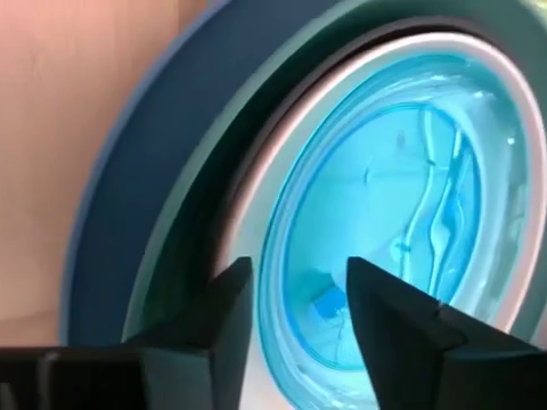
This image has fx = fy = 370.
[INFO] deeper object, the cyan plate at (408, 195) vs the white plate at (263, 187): cyan plate
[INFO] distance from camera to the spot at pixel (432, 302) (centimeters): 7.6
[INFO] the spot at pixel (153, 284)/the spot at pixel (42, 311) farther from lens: spot at pixel (42, 311)
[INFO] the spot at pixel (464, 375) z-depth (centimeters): 5.6
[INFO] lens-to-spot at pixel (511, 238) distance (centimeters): 18.8
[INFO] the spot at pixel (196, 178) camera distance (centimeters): 9.0
